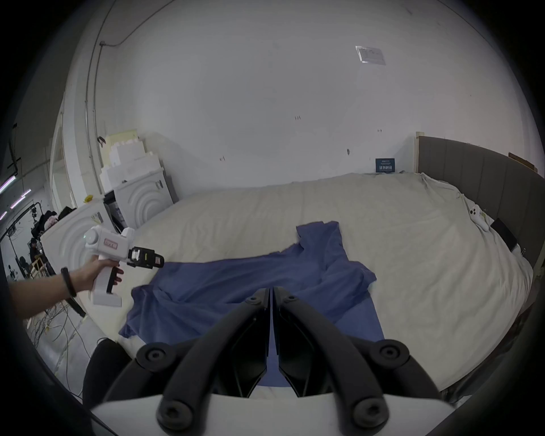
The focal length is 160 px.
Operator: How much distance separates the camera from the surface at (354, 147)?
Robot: Approx. 40.4 inches
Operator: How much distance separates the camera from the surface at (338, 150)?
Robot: Approx. 41.7 inches
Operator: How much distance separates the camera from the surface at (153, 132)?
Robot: Approx. 47.5 inches
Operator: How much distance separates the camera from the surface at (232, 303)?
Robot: Approx. 12.4 inches
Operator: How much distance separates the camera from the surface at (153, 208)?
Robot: Approx. 44.6 inches
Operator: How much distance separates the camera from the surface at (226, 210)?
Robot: Approx. 32.8 inches
